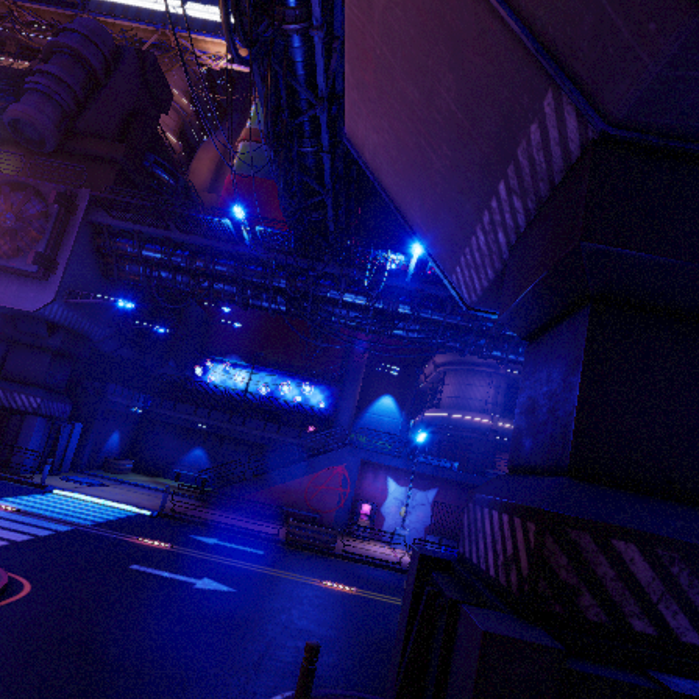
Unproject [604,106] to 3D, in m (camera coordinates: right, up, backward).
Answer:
(2.46, 2.33, -4.96)

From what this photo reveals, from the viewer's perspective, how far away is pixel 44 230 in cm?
2246

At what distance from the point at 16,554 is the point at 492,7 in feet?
47.6

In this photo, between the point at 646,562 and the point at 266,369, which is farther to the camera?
the point at 266,369

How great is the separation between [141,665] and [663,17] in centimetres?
1041

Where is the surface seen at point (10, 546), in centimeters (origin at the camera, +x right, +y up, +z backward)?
(-864, -504, -1241)

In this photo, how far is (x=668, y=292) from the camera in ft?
17.0

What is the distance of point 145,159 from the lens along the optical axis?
34.4 metres

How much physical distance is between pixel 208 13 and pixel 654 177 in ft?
181

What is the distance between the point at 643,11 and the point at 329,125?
14743 mm

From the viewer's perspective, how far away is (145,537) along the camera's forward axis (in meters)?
16.7

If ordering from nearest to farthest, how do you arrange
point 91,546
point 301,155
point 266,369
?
1. point 91,546
2. point 301,155
3. point 266,369

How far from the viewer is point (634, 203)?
5100mm

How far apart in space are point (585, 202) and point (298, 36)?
1140cm

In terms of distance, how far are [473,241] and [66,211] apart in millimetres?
21098

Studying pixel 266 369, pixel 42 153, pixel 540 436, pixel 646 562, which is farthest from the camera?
pixel 266 369

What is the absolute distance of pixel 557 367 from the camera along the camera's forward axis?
19.3ft

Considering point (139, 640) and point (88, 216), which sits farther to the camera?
point (88, 216)

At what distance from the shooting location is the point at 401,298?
23940 mm

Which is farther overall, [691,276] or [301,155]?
[301,155]

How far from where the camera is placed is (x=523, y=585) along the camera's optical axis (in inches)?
172

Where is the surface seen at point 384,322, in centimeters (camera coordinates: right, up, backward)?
(172, 130, -2474)

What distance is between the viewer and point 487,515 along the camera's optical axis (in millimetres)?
5893
